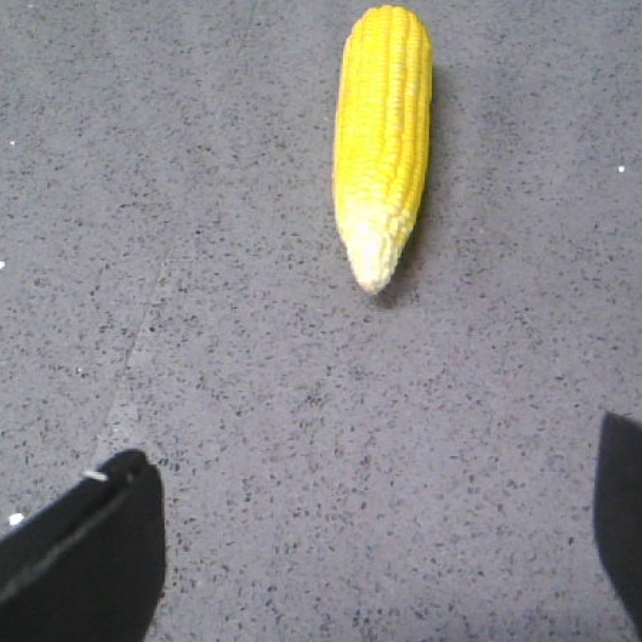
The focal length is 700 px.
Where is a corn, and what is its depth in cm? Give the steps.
Pixel: (382, 135)
Edges: (335, 146), (429, 151)
Span in the image = √((429 − 335)² + (151 − 146)²) = 94 px
Actual span ≈ 4.6 cm
Distance from the camera = focal length × actual span / span in the image = 700 × 4.6 / 94 = 34.3 cm
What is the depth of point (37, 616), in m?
0.077
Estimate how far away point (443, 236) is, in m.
0.351
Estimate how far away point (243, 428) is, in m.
0.288
